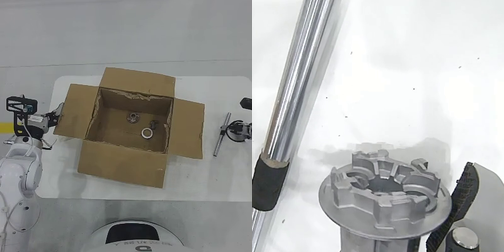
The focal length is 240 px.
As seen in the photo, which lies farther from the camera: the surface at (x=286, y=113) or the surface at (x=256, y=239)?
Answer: That would be the surface at (x=256, y=239).
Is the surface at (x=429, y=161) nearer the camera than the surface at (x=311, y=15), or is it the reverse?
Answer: The surface at (x=311, y=15), I think.
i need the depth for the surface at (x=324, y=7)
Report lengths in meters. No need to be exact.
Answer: That's 0.11 m.
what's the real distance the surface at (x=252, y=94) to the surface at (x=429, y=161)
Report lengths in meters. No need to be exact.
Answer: 0.11 m
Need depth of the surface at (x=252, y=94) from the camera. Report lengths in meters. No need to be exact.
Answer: Close to 0.13 m.
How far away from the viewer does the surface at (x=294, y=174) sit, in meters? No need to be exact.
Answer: It's roughly 0.14 m from the lens.
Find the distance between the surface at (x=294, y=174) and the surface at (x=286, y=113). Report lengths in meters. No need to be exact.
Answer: It comes to 0.04 m.
